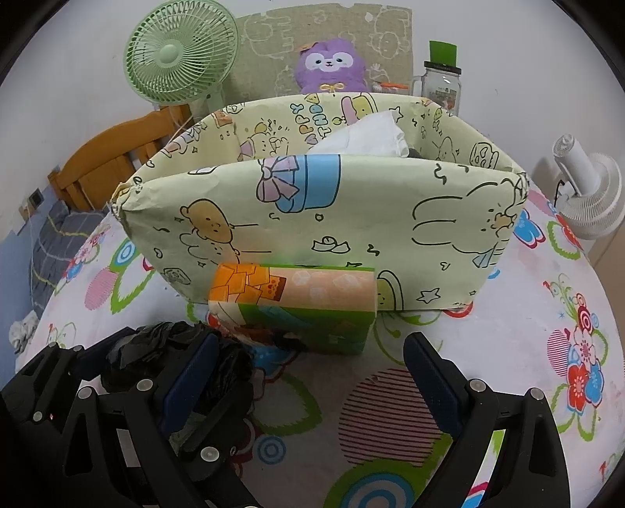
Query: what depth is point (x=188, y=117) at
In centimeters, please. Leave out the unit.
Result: 48.4
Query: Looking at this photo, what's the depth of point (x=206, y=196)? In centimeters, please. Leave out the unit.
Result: 7.9
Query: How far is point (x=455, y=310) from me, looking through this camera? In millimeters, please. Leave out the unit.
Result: 136
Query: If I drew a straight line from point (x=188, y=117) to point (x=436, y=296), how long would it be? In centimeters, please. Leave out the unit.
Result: 67.6
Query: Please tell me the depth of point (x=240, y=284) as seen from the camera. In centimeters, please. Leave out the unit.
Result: 10.0
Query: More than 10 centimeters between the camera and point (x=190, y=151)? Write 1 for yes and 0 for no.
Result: 1
